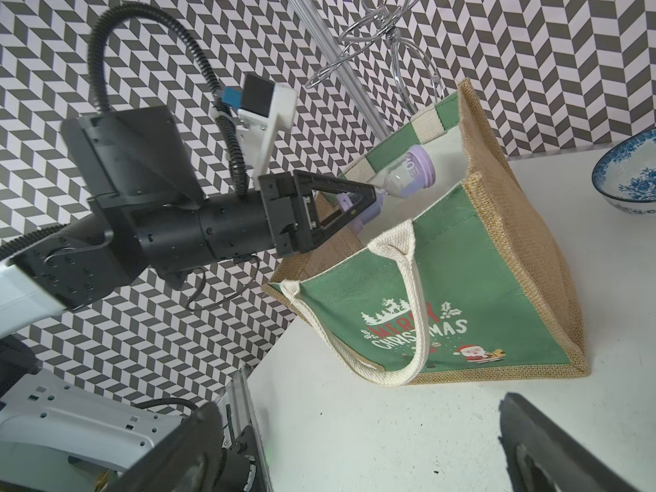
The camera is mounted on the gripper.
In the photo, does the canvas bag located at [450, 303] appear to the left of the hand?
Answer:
nope
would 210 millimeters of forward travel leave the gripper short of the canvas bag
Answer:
nope
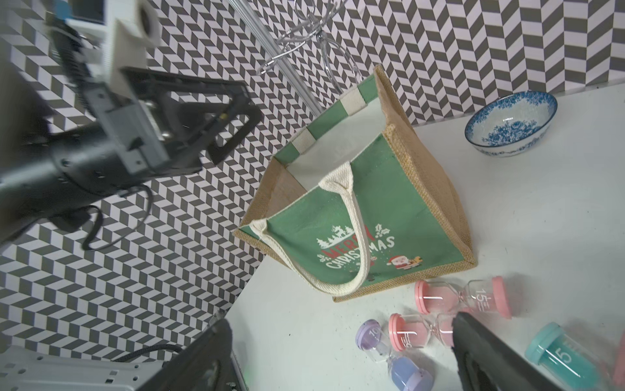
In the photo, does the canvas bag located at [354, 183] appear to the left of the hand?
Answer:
nope
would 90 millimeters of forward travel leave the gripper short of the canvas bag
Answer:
yep
